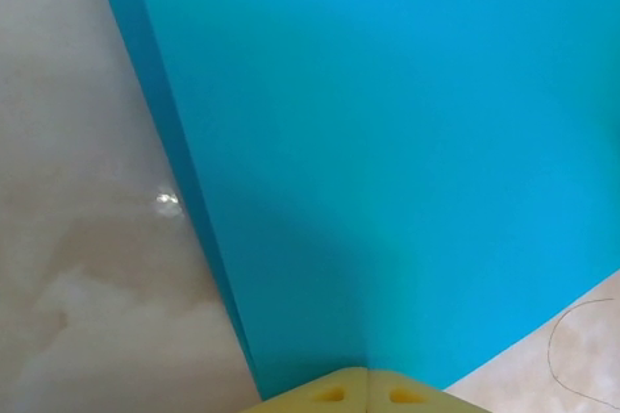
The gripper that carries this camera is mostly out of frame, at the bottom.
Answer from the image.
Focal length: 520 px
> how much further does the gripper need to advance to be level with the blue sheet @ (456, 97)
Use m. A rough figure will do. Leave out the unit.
0.03
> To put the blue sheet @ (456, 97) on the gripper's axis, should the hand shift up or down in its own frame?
up
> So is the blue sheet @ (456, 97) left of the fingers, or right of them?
right
